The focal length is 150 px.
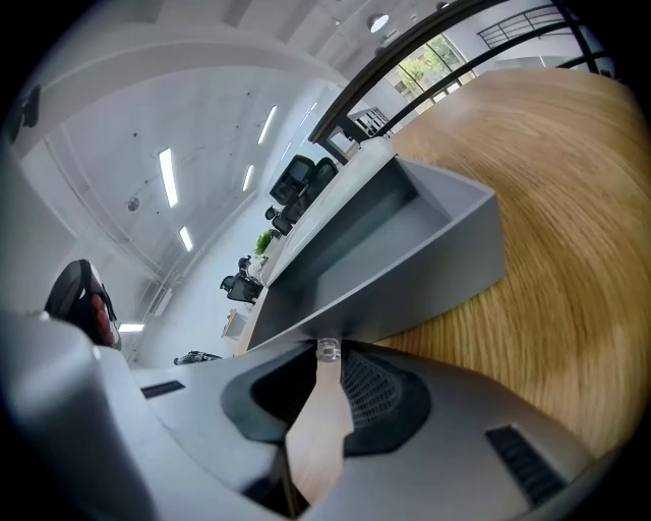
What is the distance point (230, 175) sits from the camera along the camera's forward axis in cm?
455.5

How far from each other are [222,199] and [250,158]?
1.851 m

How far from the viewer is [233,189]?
4.970 meters

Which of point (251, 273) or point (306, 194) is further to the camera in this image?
point (251, 273)

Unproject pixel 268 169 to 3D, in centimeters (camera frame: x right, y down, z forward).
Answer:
(-229.9, -358.5, 511.5)

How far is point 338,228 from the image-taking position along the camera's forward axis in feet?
0.603

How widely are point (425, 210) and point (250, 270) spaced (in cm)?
267.1

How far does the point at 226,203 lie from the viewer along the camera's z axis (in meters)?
4.883

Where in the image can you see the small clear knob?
(326, 351)

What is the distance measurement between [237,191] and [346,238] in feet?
21.739

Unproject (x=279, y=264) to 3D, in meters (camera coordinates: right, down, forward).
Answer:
(-0.074, 0.001, 0.225)

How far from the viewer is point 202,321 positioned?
371.5 cm

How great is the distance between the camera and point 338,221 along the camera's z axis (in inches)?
7.00

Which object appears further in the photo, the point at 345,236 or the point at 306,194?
the point at 306,194

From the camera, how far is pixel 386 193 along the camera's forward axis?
153mm

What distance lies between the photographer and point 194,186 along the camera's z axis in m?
3.251

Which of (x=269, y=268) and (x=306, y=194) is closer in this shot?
(x=269, y=268)

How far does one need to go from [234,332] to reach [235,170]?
18.202 ft
